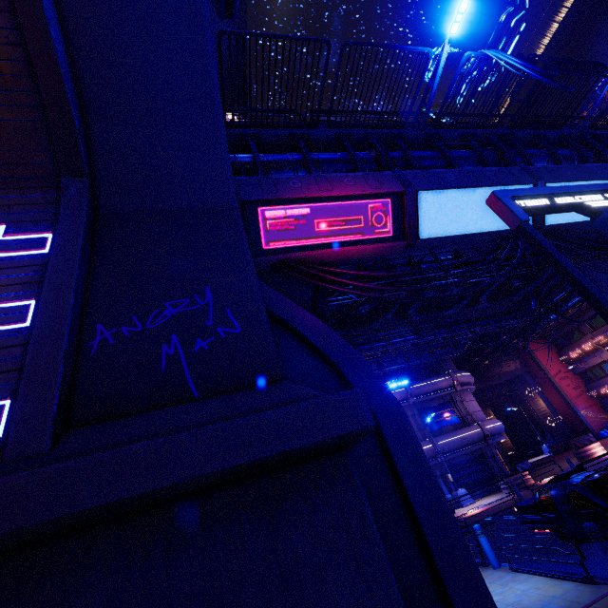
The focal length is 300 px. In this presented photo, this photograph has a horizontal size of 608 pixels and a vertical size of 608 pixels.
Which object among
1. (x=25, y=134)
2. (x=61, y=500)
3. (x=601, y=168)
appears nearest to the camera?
(x=61, y=500)

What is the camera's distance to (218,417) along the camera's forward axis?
11.2 feet

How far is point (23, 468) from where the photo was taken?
2877 mm

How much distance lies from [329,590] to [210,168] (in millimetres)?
6715

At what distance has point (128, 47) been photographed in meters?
5.61

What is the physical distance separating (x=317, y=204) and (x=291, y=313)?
2960 millimetres

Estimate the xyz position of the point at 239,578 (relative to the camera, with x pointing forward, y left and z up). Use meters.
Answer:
(2.61, 0.55, -2.35)

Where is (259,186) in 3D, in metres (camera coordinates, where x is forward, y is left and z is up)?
(7.72, 1.12, 2.98)

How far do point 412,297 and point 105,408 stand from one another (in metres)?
6.91

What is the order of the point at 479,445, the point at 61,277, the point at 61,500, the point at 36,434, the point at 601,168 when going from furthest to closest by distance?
1. the point at 479,445
2. the point at 601,168
3. the point at 61,277
4. the point at 36,434
5. the point at 61,500

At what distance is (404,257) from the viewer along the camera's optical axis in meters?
13.5

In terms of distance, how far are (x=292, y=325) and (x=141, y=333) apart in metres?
3.59

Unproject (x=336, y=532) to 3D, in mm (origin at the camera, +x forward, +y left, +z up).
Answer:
(2887, -311, -2170)

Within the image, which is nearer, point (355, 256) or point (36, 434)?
point (36, 434)

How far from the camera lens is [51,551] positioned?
2549 mm

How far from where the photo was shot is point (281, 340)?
289 inches

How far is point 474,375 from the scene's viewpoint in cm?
3812

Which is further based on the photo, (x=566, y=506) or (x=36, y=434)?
(x=566, y=506)

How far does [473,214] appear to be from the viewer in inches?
373

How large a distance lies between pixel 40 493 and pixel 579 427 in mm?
48849

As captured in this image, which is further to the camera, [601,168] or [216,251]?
[601,168]

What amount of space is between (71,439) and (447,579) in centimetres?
582

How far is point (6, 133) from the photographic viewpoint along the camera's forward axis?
527cm
